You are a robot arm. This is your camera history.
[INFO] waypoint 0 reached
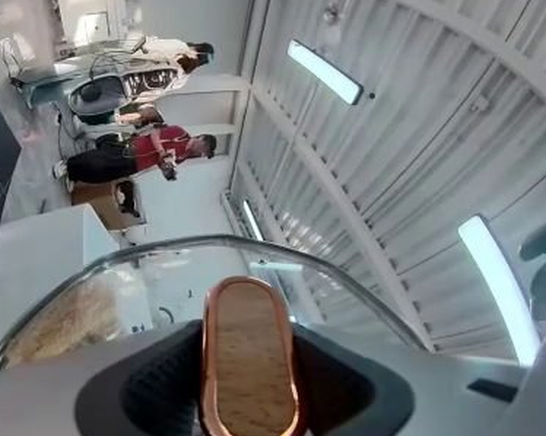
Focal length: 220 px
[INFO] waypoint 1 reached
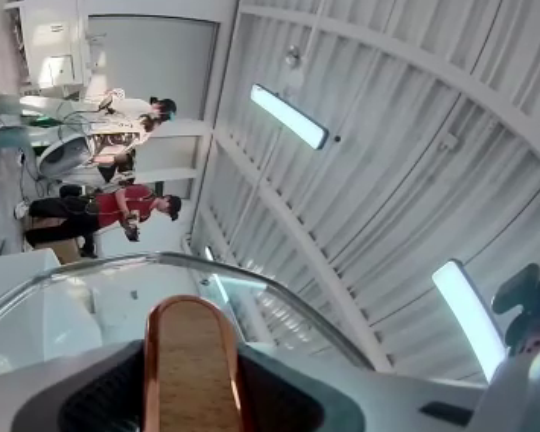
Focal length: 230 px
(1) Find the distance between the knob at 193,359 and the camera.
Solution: around 9 cm
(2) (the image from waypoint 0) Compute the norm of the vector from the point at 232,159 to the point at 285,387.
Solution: around 522 cm
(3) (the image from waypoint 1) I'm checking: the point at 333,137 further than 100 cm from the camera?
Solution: yes
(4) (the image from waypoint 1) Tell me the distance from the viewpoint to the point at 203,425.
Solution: around 6 cm
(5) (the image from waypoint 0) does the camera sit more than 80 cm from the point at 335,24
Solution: yes
